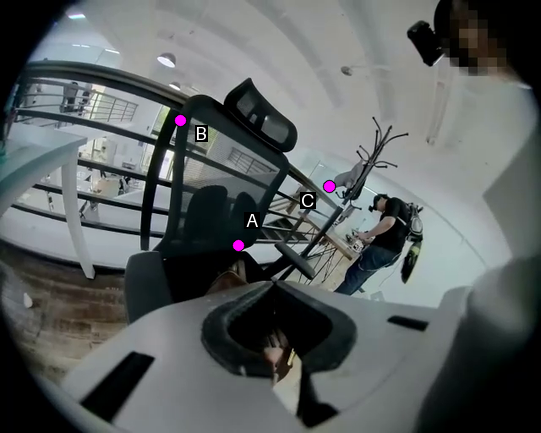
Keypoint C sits 340.9cm from the camera.
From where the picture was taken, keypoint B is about 25.1cm away.
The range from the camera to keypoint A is 59.0cm.
